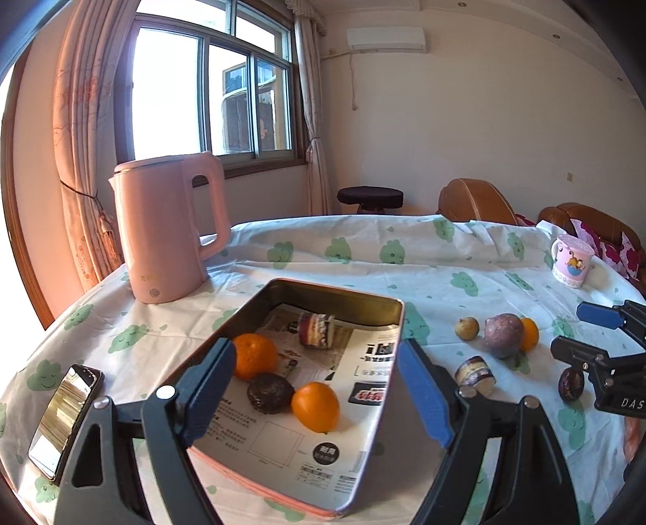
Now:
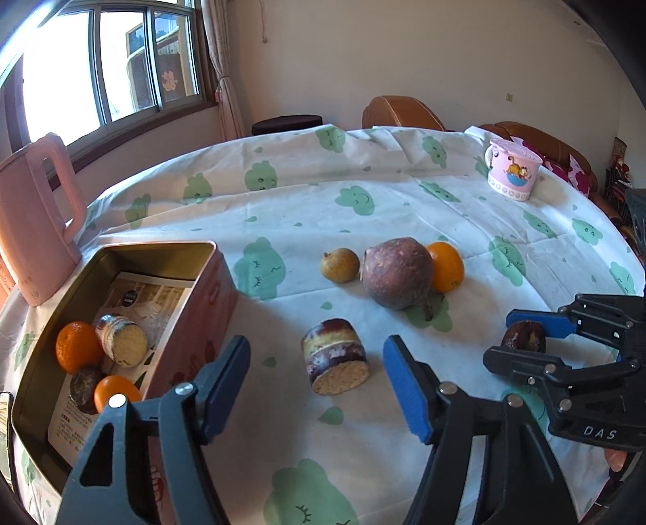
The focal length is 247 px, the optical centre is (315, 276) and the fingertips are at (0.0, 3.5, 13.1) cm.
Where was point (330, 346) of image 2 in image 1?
[479, 369]
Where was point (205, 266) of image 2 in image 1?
[404, 316]
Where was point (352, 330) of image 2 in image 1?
[486, 363]
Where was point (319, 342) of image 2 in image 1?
[472, 367]
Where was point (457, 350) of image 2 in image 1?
[534, 384]
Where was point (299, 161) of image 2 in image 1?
[422, 245]
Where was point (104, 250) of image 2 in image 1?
[277, 281]
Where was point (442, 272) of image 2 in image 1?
[528, 337]
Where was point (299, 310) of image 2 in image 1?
[444, 354]
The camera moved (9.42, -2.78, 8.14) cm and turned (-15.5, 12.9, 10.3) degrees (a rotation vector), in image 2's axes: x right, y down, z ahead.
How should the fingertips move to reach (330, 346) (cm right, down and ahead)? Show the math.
Same point in image 1: (479, 369)
Lens distortion: too large to triangulate
Depth ≈ 11.6 cm
Right of the camera = (x - centre x) × depth / focal length = (330 - 315) × 11.6 / 247 = 0.7 cm
Down from the camera = (y - centre y) × depth / focal length = (346 - 276) × 11.6 / 247 = 3.3 cm
Offset = (right, down, depth) - fingertips = (0.7, 3.3, 11.6) - (0.0, 3.5, 13.1) = (0.7, -0.2, -1.5) cm
Between the fingers? yes
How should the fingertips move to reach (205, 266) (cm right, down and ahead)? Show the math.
Same point in image 1: (404, 316)
Lens distortion: too large to triangulate
Depth ≈ 13.6 cm
Right of the camera ≈ -6.5 cm
Down from the camera ≈ -0.6 cm
Offset = (right, down, depth) - fingertips = (-6.5, -0.6, 13.6) - (0.0, 3.5, 13.1) = (-6.5, -4.1, 0.5) cm
Between the fingers? no
